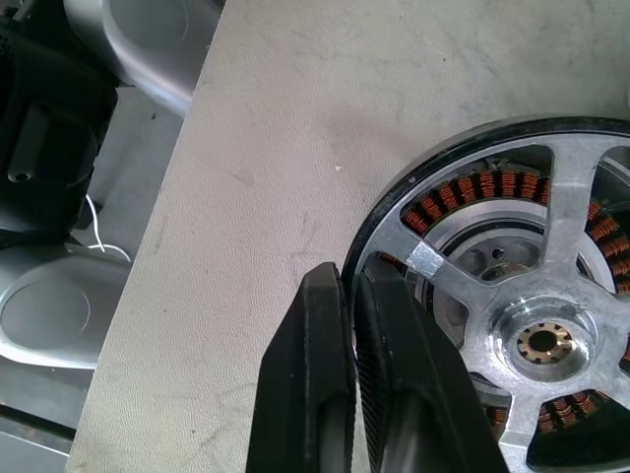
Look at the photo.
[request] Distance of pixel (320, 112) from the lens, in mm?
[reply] Approx. 157 millimeters
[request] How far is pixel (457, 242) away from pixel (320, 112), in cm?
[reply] Approx. 8 centimeters
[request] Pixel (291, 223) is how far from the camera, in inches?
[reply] Approx. 6 inches
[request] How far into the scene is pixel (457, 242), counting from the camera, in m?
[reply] Approx. 0.10 meters
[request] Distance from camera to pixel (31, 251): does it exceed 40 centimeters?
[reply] No
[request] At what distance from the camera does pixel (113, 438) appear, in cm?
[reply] Approx. 17 centimeters
